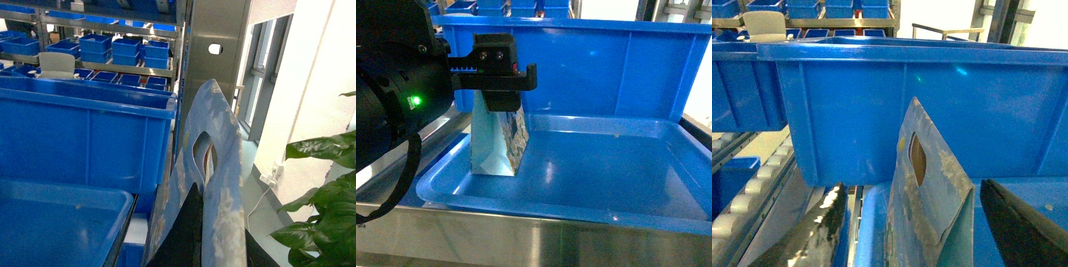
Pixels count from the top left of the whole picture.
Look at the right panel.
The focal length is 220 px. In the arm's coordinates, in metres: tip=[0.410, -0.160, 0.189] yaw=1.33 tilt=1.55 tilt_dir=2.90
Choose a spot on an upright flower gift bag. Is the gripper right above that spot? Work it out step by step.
Upright flower gift bag: at (926, 190)
Spot straight below the gripper: (908, 246)
Error right in the image ≈ 0.008 m
Error up in the image ≈ 0.012 m
Image right, in the arm's axes = (cos(yaw), sin(yaw)) = (cos(1.33), sin(1.33)) = (0.238, 0.971)
Image up, in the arm's axes = (-sin(yaw), cos(yaw)) = (-0.971, 0.238)
Move = error right × image right + error up × image up = 0.008 × (0.238, 0.971) + 0.012 × (-0.971, 0.238) = (-0.010, 0.011) m
Target = tip + move = (0.410, -0.160) + (-0.010, 0.011) = (0.400, -0.149) m
Length of the move = √((-0.010)² + 0.011²) = 0.015 m
Lined up (within 0.02 m)? 0.015 < 0.02, so yes
